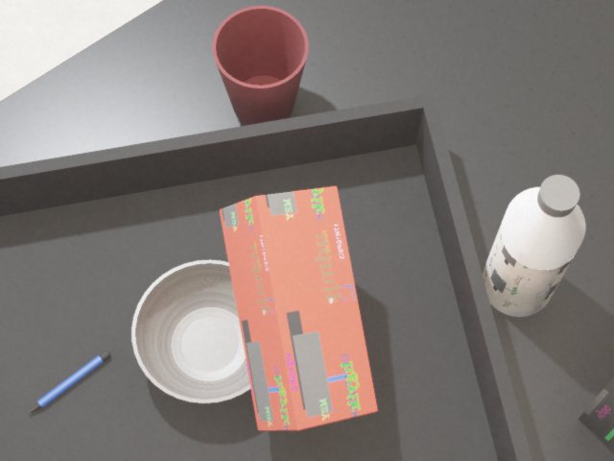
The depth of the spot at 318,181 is 112cm.
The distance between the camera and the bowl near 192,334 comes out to 105cm.
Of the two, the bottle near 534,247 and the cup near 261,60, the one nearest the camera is the bottle.
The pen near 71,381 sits 103cm from the camera.
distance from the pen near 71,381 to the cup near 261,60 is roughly 35cm
